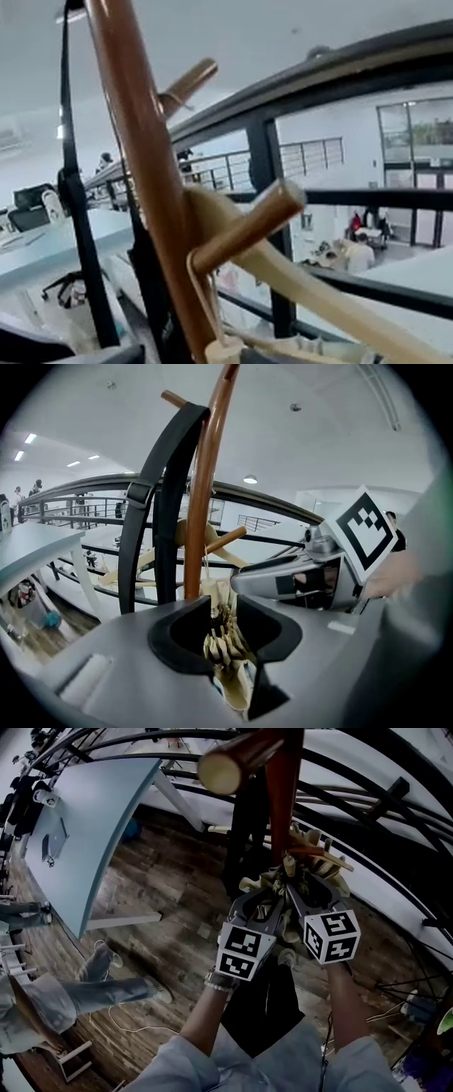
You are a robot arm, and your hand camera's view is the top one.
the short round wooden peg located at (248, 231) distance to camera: 0.12 m.
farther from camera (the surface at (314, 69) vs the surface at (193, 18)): The surface at (193, 18).
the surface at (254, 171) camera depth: 0.54 m.
